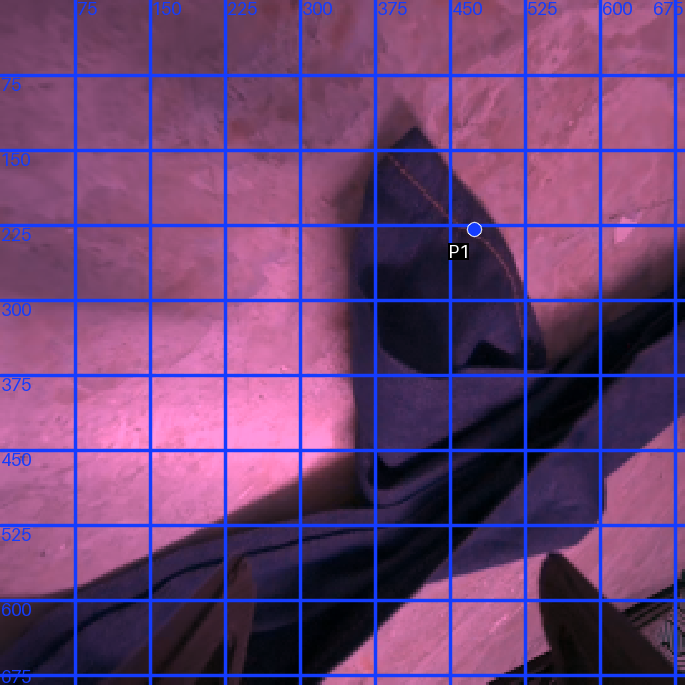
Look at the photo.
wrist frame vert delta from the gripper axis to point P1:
5.5 centimeters up
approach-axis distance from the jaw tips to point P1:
10.8 centimeters
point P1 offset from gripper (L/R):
3.4 centimeters right
